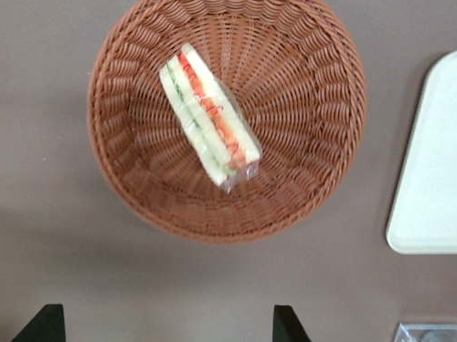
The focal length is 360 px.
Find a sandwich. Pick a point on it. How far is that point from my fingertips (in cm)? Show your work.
Where the fingertips would meet: at (171, 309), depth ≈ 16.3 cm
Sandwich: at (208, 116), depth ≈ 33.2 cm
Forward = object depth - fingertip depth = 33.2 - 16.3 = 16.9 cm
Right of the fingertips ≈ 2.2 cm
Down from the fingertips ≈ -12.7 cm
Total distance = √(forward² + right² + down²) = √(16.9² + 2.2² + (-12.7)²) = 21.3 cm
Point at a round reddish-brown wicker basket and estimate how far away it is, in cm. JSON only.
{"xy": [314, 155], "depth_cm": 42.1}
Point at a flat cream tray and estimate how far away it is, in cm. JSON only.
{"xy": [442, 155], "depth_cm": 44.6}
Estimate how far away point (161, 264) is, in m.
0.521
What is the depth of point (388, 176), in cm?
46.1
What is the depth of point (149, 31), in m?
0.356
